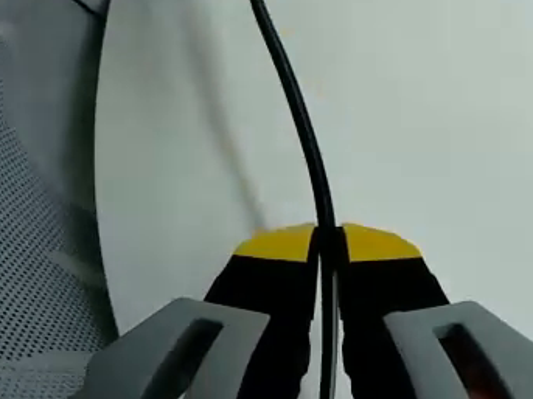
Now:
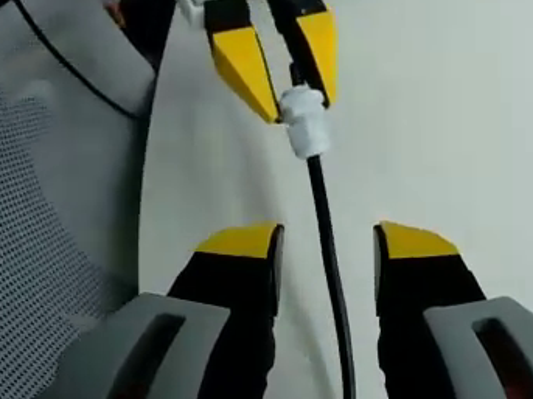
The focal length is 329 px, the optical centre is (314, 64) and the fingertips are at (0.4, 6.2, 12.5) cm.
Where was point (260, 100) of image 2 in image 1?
out of view
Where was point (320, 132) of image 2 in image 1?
out of view
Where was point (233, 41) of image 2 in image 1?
out of view
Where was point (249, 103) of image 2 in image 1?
out of view
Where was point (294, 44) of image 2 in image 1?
out of view
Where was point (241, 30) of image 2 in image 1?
out of view
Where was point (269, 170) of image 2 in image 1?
[215, 39]
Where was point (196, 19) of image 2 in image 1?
out of view
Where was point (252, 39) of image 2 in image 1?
out of view
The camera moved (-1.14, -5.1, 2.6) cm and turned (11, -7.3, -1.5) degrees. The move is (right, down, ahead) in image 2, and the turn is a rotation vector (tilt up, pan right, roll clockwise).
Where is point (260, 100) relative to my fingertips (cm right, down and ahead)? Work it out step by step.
Same point in image 1: out of view, so can't triangulate
Depth ≈ 14.5 cm
Right of the camera = (x - centre x) * depth / focal length = (260 - 314) * 14.5 / 329 = -2.4 cm
Down from the camera = (y - centre y) * depth / focal length = (100 - 64) * 14.5 / 329 = 1.6 cm
Offset = (right, down, depth) - fingertips = (-2.4, 1.6, 14.5) - (0.4, 6.2, 12.5) = (-2.8, -4.6, 2.0) cm
Between the fingers? no
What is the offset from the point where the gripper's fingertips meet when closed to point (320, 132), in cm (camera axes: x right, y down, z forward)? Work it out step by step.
Same point in image 1: out of view, so can't triangulate
Depth ≈ 13.9 cm
Right of the camera = (x - centre x) * depth / focal length = (320 - 314) * 13.9 / 329 = 0.3 cm
Down from the camera = (y - centre y) * depth / focal length = (132 - 64) * 13.9 / 329 = 2.9 cm
Offset = (right, down, depth) - fingertips = (0.3, 2.9, 13.9) - (0.4, 6.2, 12.5) = (-0.1, -3.3, 1.4) cm
Between the fingers? no
